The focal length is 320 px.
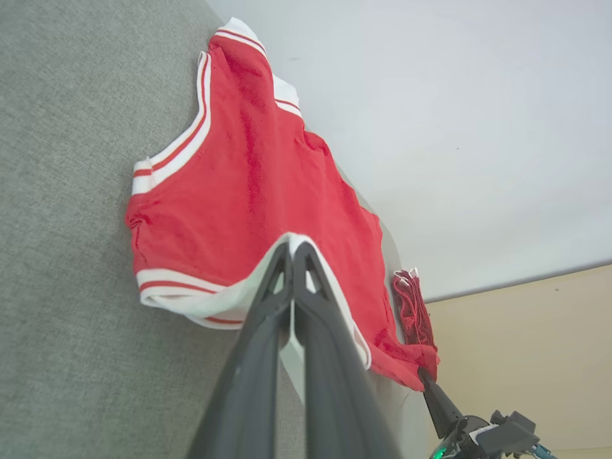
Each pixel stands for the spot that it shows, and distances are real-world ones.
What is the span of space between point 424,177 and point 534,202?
1.091 ft

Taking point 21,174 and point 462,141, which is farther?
point 462,141

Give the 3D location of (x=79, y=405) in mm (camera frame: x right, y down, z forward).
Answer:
(-113, 88, 143)

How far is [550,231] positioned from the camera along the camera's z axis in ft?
3.155

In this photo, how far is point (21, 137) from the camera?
0.155 metres

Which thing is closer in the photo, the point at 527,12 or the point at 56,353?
the point at 56,353

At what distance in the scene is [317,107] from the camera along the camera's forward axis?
64.6cm

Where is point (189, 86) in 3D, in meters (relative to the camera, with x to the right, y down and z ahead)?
(-0.111, -0.136, 0.298)

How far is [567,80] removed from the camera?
24.54 inches

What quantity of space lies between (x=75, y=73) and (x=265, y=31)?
40.5 centimetres

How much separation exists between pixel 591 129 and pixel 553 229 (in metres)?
0.347

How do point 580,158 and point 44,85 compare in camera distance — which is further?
point 580,158

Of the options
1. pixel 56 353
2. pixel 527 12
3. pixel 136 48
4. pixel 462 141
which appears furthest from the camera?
pixel 462 141

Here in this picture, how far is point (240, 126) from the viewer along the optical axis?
32.2 centimetres

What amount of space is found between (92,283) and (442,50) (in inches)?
25.36

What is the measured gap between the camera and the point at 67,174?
17.1 centimetres

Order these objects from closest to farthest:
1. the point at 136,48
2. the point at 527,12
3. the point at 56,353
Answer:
the point at 56,353 → the point at 136,48 → the point at 527,12

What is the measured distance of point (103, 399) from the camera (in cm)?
15.4

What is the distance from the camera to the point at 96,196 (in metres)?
0.182

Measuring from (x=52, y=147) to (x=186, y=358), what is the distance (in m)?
0.151

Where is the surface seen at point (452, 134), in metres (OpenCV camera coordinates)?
(0.320, -0.208, 0.714)

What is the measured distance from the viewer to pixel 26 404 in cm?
12.6

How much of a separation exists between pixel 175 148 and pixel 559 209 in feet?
3.375
